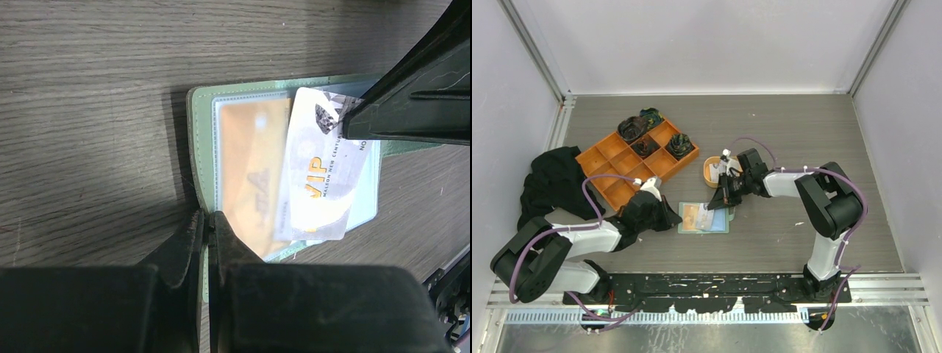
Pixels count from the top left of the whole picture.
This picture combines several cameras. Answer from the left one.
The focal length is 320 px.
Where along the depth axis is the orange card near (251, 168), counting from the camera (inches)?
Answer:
approximately 6.2 in
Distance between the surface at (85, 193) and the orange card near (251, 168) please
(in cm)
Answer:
approximately 7.7 cm
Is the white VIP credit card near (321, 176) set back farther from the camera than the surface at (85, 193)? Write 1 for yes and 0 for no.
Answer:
1
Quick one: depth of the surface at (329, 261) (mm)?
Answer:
approximately 233 mm
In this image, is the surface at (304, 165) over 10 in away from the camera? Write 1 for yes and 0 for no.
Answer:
0
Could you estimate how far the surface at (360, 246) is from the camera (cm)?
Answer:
approximately 25.7 cm
